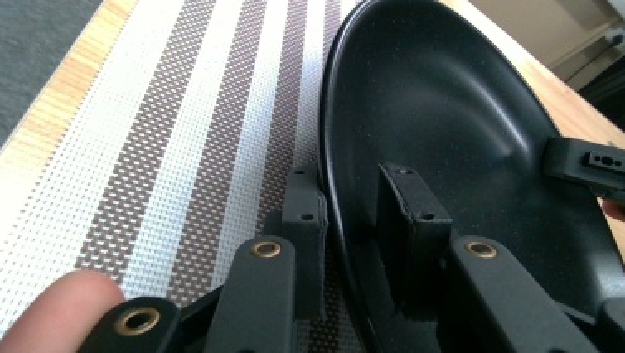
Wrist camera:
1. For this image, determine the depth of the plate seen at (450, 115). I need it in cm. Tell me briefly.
Around 20.0 centimeters.
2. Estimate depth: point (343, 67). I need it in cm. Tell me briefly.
Depth: 12.7 centimeters.
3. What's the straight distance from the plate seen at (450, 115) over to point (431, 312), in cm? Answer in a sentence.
I'd say 14.6 centimeters.
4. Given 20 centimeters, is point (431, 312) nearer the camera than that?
yes
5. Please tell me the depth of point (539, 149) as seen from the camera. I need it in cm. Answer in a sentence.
It's 21.4 centimeters away.
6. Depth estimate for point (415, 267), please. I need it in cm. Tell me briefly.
Depth: 7.6 centimeters.
